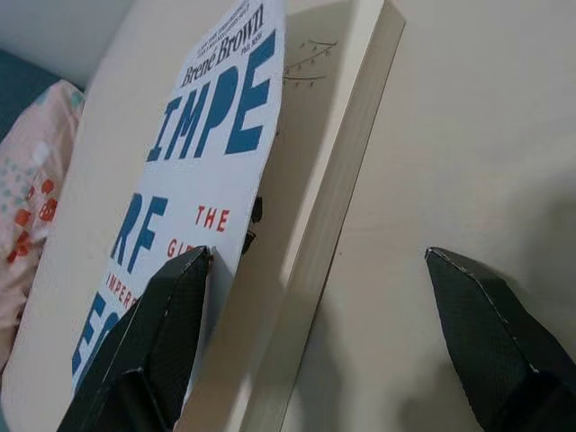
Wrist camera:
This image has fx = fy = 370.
**Question:** Which is the more distant of pixel x=185, y=113 and pixel x=356, y=417?
**Answer:** pixel x=185, y=113

**Question:** Depth of pixel x=344, y=63 minus depth of pixel x=392, y=363 in cm? Roughly is fine.
**Answer:** 3

**Question:** How far into the scene is pixel x=394, y=392, counting from the camera in cm? Roughly is fine.
**Answer:** 10

**Question:** I want the one farther from the camera, pixel x=501, y=353 or pixel x=421, y=56.
**Answer:** pixel x=421, y=56

